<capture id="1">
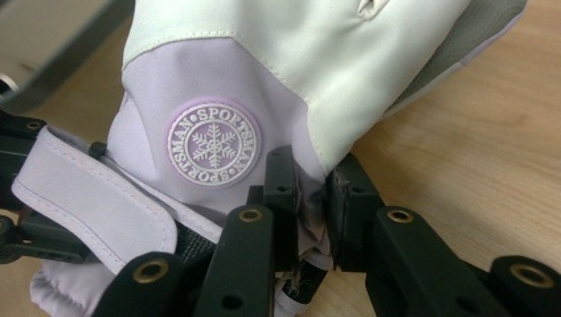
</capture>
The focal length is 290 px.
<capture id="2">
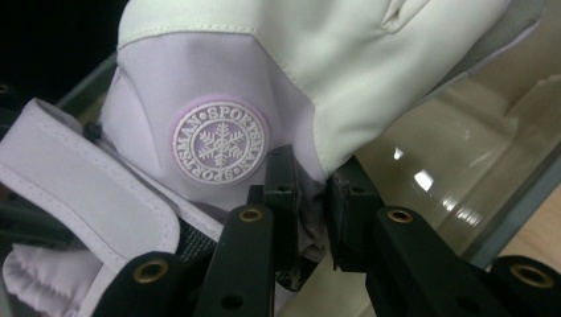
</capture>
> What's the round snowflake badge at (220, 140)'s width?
approx. 2.7 cm
